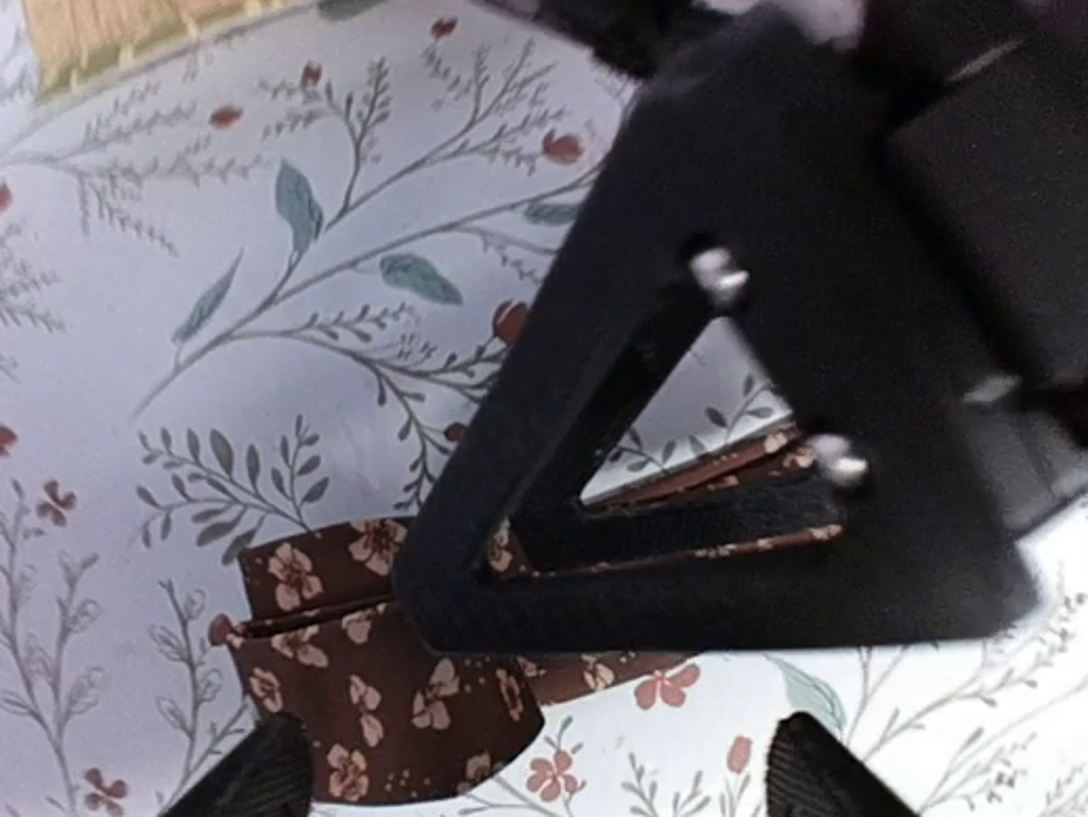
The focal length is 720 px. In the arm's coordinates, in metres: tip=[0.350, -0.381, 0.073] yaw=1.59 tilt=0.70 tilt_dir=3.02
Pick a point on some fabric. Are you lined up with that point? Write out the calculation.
Fabric: pixel (410, 725)
Going straight down, the gripper lands at: (521, 714)
Offset right in the picture ≈ -0.020 m
Offset up in the picture ≈ -0.001 m
Picture right, in the arm's axes = (cos(yaw), sin(yaw)) = (cos(1.59), sin(1.59)) = (-0.019, 1.000)
Picture up, in the arm's axes = (-sin(yaw), cos(yaw)) = (-1.000, -0.019)
Move = offset right × picture right + offset up × picture up = -0.020 × (-0.019, 1.000) + (-0.001) × (-1.000, -0.019) = (0.001, -0.020) m
New position = tip + move = (0.350, -0.381) + (0.001, -0.020) = (0.351, -0.401) m
Length of the move = √(0.001² + (-0.020)²) = 0.02002 m
Lined up (within 0.02 m)? 0.02002 ≥ 0.02, so no
